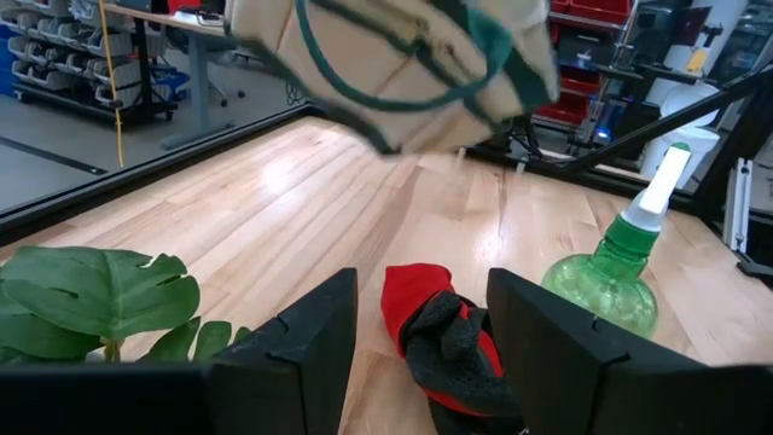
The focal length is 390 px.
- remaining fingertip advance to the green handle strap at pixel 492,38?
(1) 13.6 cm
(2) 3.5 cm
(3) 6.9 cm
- (1) 13.6 cm
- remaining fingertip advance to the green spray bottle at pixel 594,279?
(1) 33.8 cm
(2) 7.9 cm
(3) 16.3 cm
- (3) 16.3 cm
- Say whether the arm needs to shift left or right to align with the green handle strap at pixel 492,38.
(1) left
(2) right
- (2) right
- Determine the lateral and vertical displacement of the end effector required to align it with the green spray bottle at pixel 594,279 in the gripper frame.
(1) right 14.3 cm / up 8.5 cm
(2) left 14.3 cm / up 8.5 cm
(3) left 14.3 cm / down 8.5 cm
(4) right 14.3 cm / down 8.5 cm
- (4) right 14.3 cm / down 8.5 cm
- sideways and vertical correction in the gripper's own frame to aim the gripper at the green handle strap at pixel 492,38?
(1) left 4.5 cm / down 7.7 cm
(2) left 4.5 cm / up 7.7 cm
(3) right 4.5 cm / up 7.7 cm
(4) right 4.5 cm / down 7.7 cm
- (3) right 4.5 cm / up 7.7 cm
